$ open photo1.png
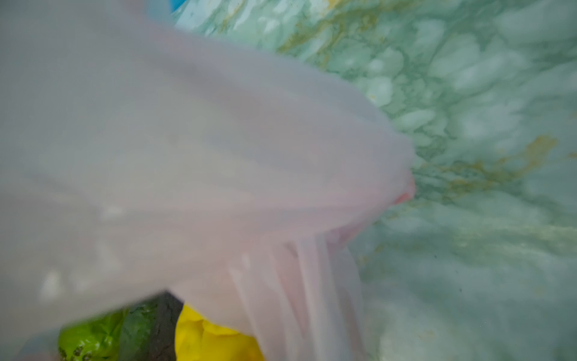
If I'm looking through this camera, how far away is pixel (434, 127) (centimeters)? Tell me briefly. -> Around 11.9 cm.
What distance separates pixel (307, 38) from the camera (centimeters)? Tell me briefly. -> Its depth is about 17.6 cm.
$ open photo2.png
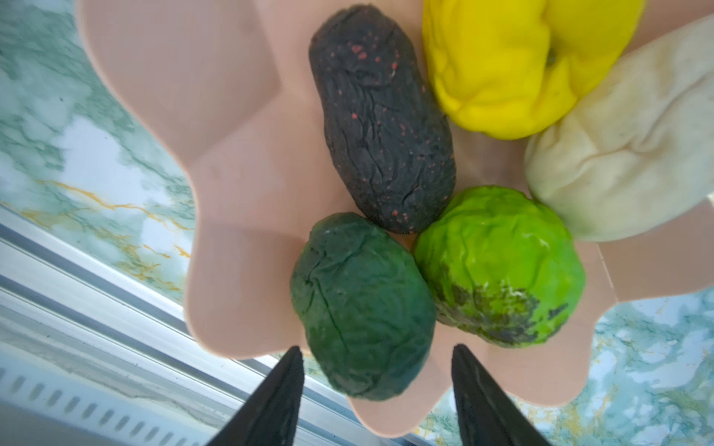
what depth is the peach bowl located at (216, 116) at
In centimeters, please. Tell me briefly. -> Somewhere near 9.0 cm.
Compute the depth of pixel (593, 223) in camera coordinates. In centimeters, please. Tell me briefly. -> About 9.7 cm.
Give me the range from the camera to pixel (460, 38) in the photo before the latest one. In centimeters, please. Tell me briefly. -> Around 11.7 cm.
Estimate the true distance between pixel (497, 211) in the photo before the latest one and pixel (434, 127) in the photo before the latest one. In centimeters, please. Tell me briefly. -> Around 5.1 cm, point to point.
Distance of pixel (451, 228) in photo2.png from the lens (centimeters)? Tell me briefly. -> 10.1 cm from the camera.
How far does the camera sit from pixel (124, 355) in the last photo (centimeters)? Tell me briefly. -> It's 16.9 cm away.
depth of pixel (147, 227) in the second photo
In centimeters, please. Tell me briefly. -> The camera is 14.5 cm from pixel (147, 227) in the second photo.
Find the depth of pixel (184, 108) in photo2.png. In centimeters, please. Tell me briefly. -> Estimated at 8.1 cm.
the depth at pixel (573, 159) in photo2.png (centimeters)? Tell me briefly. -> Approximately 9.5 cm.
